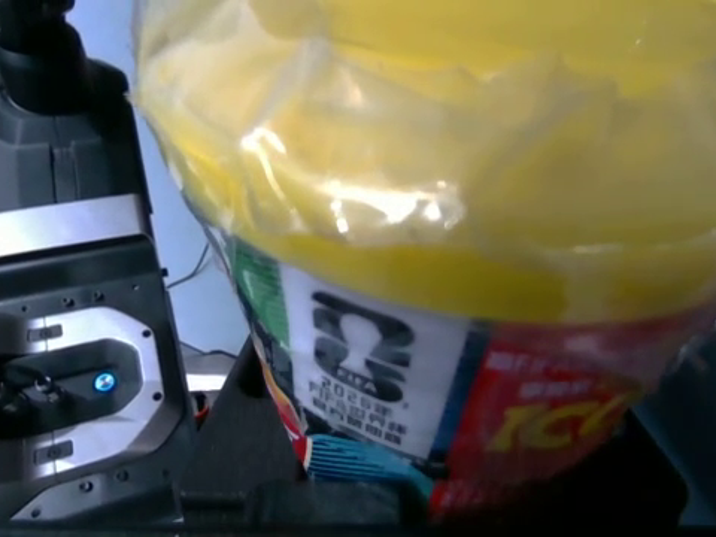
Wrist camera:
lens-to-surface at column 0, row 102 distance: 502 millimetres.
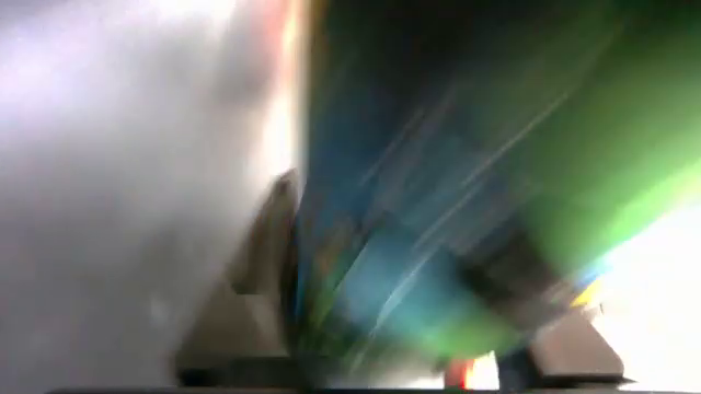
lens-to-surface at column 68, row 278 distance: 129 millimetres.
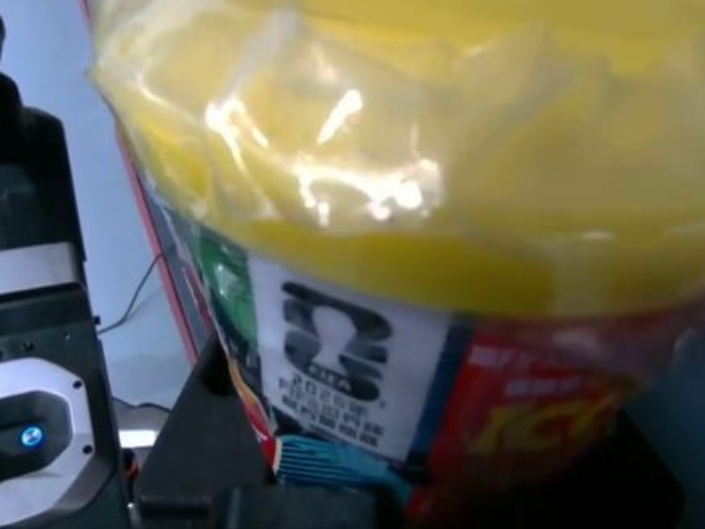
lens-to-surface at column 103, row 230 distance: 1433 millimetres.
